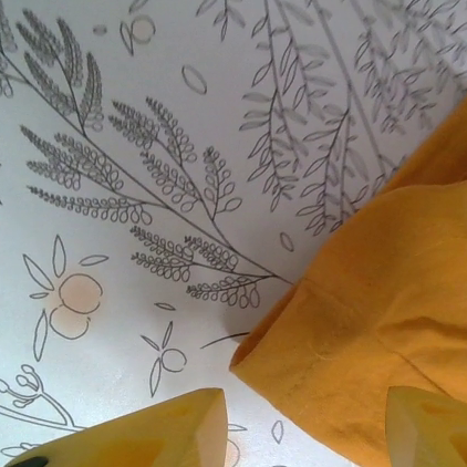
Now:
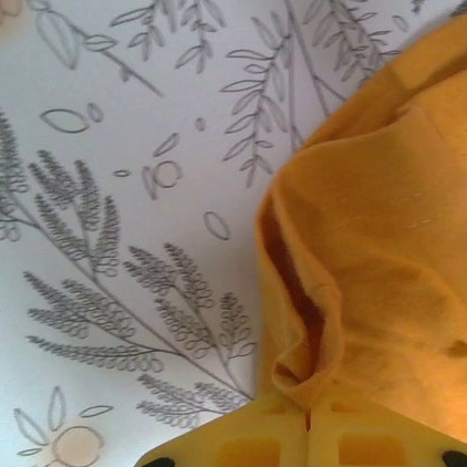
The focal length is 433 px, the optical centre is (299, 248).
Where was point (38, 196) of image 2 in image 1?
[26, 54]
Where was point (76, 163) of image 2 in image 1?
[58, 22]
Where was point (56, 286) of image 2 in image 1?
[50, 139]
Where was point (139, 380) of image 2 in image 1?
[132, 231]
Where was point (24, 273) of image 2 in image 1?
[21, 127]
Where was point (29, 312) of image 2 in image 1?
[28, 164]
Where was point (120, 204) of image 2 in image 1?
[99, 60]
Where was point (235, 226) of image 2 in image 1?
[211, 82]
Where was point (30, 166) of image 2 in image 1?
[17, 25]
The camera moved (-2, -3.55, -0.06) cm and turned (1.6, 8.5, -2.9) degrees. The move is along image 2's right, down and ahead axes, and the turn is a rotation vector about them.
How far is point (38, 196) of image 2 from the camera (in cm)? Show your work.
In image 1: (26, 54)
Lens distortion: small
Without the rotation = (26, 54) rotated by (-1.6, -8.5, 2.9) degrees = (-58, 31)
Parallax in y = 31 - 196 = -165 px
Pixels from centre = 31 - 248 = -217 px
Depth = (focal length * move down - pixels from centre * move ahead) / parallax = (433 * (-3.55) - (-217) * (-0.06)) / (-165) = (-1537.15 - 13.02) / (-165) = -1550.17 / (-165) = 9.4 cm
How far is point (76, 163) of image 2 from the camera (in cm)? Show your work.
In image 1: (58, 22)
Lens distortion: small
Without the rotation = (58, 22) rotated by (-1.6, -8.5, 2.9) degrees = (-17, 1)
Parallax in y = 1 - 163 = -162 px
Pixels from centre = 1 - 248 = -247 px
Depth = (focal length * move down - pixels from centre * move ahead) / parallax = (433 * (-3.55) - (-247) * (-0.06)) / (-162) = (-1537.15 - 14.82) / (-162) = -1551.97 / (-162) = 9.6 cm
